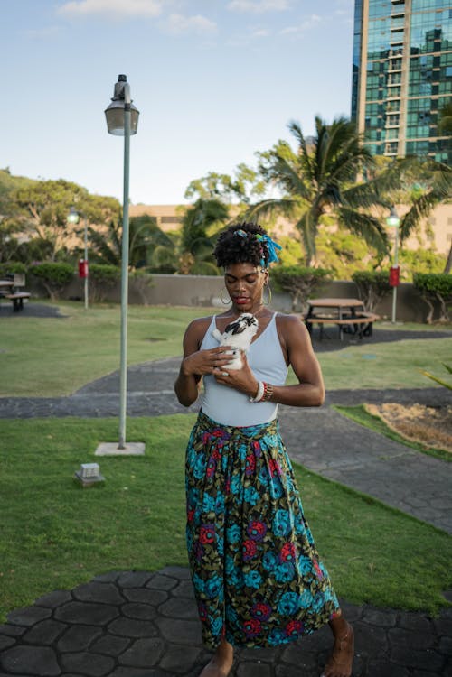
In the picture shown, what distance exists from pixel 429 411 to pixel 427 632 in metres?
5.37

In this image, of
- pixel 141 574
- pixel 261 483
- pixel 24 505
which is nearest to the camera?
pixel 261 483

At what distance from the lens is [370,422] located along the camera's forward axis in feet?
24.5

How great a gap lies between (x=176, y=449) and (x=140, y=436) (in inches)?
20.7

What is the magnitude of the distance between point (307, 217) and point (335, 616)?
20253mm

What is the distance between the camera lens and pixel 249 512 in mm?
2410

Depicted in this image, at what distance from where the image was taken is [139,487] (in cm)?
497

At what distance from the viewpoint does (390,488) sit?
16.9 feet

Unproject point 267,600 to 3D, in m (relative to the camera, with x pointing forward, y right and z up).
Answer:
(2.43, 0.16, -1.02)

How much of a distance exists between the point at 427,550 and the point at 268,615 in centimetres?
193

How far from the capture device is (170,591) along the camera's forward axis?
3.40 m

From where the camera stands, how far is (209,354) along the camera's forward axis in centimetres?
238

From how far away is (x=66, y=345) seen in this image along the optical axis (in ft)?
44.7

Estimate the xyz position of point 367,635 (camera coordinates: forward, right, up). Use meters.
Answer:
(3.00, 0.68, -1.42)

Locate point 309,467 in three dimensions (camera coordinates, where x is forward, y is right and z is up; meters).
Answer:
(5.70, 0.76, -1.17)

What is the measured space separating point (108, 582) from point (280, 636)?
1.34 meters

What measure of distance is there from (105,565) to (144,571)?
9.6 inches

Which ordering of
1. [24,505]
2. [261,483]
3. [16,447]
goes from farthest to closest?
[16,447]
[24,505]
[261,483]

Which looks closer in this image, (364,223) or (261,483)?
(261,483)

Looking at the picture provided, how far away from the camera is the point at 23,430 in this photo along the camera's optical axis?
6.64 metres

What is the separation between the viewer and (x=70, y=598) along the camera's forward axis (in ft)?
10.8

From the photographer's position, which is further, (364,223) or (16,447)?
(364,223)

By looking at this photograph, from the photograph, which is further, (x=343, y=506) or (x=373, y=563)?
(x=343, y=506)
